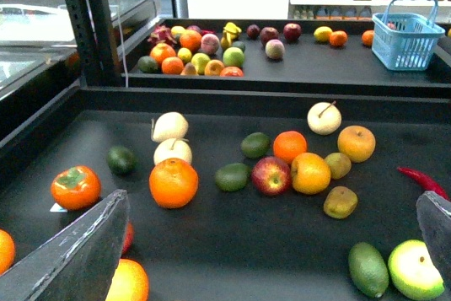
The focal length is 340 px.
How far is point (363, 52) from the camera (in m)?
1.64
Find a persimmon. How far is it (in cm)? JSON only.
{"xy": [75, 186], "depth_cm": 64.5}
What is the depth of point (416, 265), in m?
0.50
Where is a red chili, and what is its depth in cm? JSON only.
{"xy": [424, 180], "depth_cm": 73.6}
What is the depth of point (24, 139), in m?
0.79
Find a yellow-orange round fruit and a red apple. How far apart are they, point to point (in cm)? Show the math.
Yellow-orange round fruit: pixel (311, 174), depth ≈ 69.2 cm
Red apple: pixel (272, 175), depth ≈ 68.9 cm
Gap across the image ≈ 8.0 cm
Depth gap = 69.2 - 68.9 = 0.3 cm
Total distance = √(gap across the image² + depth gap²) = √(8.0² + 0.3²) = 8.0 cm
